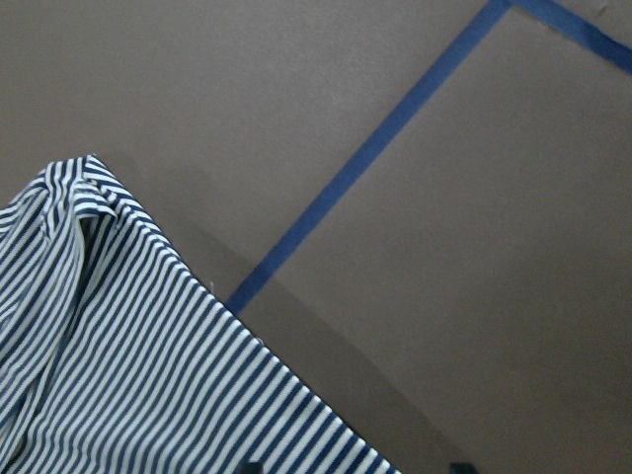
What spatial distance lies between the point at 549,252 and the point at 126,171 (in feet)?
0.753

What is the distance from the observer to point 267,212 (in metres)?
0.236

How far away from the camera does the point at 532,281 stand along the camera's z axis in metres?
0.190

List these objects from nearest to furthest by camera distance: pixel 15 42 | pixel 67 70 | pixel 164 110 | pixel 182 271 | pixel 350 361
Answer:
pixel 350 361, pixel 182 271, pixel 164 110, pixel 67 70, pixel 15 42

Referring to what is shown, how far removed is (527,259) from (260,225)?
0.127 metres

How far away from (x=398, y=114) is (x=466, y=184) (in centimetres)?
4.8

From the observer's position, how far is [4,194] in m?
0.304

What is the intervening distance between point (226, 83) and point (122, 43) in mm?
86

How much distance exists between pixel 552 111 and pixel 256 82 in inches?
5.84

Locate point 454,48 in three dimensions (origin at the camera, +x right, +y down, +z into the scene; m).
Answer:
(0.065, -0.088, 0.215)

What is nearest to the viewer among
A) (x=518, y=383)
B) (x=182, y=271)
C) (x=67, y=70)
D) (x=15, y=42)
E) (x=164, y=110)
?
(x=518, y=383)

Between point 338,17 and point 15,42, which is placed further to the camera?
point 15,42

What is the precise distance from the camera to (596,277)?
182 mm

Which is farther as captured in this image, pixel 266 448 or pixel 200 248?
pixel 200 248

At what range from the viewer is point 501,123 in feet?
0.667

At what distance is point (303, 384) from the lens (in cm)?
20.6

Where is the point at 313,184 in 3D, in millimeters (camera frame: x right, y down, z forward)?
(-2, -26, 230)

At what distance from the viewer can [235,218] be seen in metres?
0.242

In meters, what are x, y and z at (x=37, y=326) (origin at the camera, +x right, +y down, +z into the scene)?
(-0.163, 0.053, 0.265)

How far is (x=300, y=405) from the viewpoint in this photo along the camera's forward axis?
0.671 ft

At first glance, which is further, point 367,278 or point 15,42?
point 15,42

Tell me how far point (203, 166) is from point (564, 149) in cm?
17.8

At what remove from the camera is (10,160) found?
30.7 centimetres
